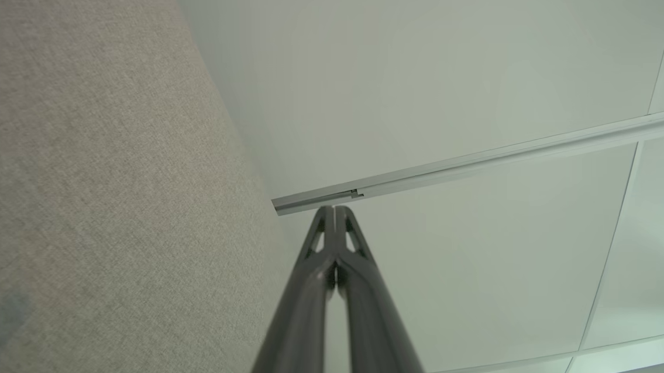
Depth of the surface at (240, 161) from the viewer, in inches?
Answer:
about 14.0 inches
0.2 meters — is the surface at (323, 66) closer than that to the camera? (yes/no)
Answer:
no
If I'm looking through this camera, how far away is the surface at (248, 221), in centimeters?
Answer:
about 33.6 centimeters
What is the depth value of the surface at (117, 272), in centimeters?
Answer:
about 16.6 centimeters
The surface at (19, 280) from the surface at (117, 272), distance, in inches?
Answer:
about 1.9 inches
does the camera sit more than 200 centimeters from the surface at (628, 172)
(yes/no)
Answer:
no
